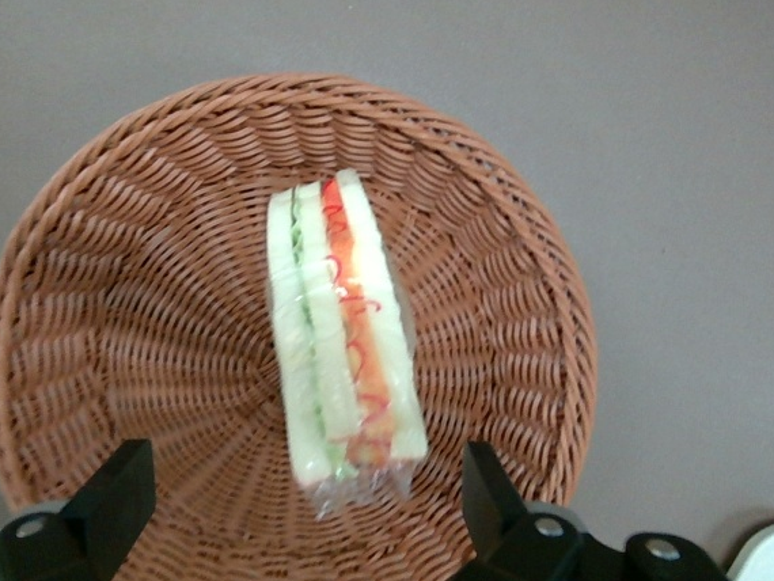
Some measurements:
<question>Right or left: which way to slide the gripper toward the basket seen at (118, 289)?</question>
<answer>left</answer>
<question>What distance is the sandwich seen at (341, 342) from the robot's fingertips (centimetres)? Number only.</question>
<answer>4.4</answer>
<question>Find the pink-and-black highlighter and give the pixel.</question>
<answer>not in the image</answer>
